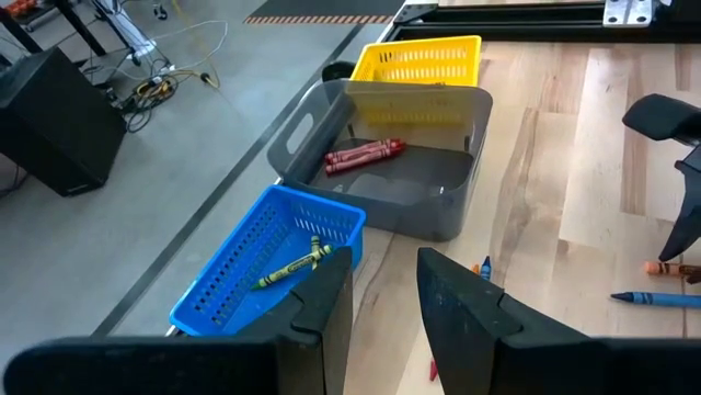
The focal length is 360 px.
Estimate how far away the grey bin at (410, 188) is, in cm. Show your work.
Real size ≈ 20.8 cm
Opposite edges: (286, 123), (474, 169)
Size in the image = sqrt((474 - 286)^2 + (169 - 123)^2) = 194 px
Distance from the camera = focal length * real size / size in the image = 360 * 20.8 / 194 = 38.6 cm
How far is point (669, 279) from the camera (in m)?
0.270
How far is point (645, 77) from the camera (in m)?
0.406
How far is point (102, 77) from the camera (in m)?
2.694
